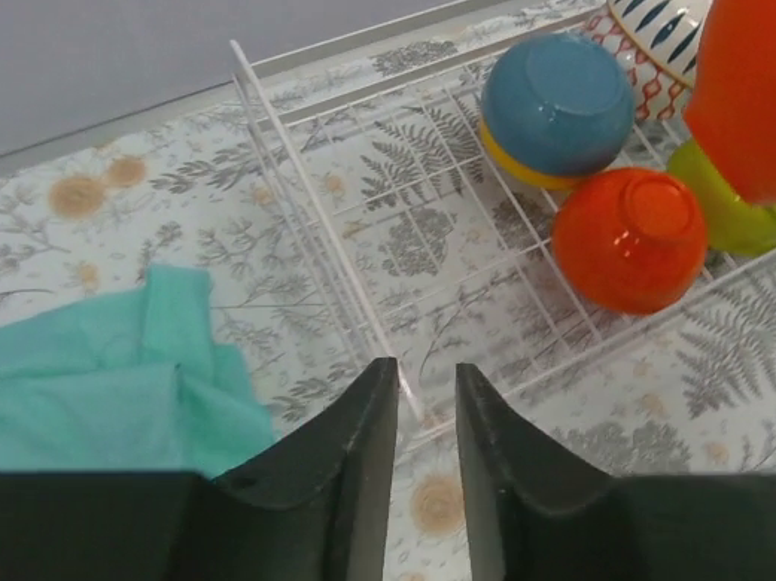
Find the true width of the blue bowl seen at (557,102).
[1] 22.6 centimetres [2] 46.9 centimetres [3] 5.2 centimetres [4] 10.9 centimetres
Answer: [4] 10.9 centimetres
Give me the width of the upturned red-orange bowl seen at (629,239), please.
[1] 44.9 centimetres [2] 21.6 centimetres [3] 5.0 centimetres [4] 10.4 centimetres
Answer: [4] 10.4 centimetres
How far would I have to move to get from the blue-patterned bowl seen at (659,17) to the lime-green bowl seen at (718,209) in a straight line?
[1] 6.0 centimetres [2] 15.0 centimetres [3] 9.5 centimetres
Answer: [2] 15.0 centimetres
